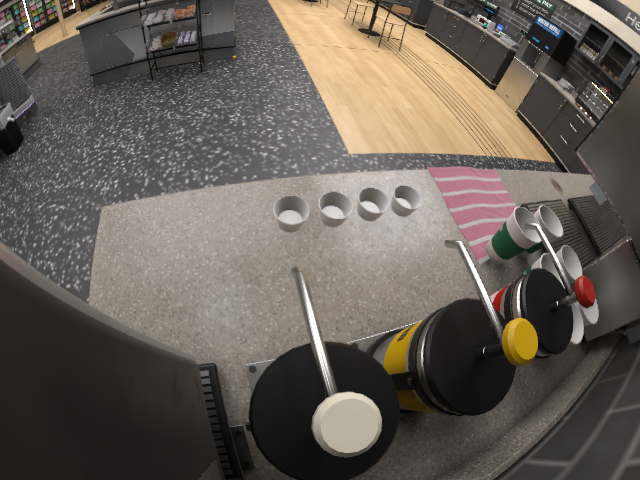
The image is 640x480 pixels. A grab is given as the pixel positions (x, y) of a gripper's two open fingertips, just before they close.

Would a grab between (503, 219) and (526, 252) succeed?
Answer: Yes

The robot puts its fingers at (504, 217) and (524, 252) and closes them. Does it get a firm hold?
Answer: Yes

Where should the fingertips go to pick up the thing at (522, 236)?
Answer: [[502, 221], [528, 252]]

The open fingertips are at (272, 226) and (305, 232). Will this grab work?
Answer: Yes

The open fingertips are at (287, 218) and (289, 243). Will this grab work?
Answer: Yes

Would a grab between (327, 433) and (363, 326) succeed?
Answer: No

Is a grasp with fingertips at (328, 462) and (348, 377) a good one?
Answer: Yes

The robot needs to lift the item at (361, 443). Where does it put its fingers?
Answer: [[314, 457], [361, 382]]

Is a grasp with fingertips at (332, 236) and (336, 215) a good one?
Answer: Yes

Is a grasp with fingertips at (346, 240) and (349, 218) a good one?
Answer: No

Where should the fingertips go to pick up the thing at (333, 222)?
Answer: [[328, 235], [330, 215]]

